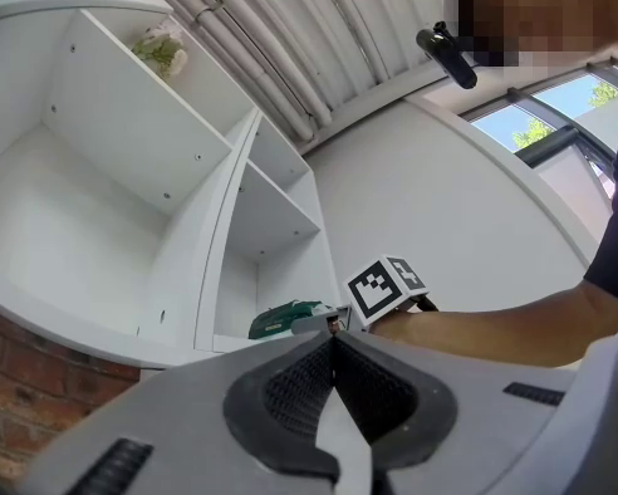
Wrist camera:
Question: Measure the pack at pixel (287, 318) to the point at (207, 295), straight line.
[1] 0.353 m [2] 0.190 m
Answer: [2]

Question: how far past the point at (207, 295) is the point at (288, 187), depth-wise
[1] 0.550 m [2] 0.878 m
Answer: [1]

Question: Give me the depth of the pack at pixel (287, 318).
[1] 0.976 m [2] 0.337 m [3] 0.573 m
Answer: [2]

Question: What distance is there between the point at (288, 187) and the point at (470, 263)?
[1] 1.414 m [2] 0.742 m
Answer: [2]

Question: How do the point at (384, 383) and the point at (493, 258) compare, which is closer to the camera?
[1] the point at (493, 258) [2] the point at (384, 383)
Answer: [2]

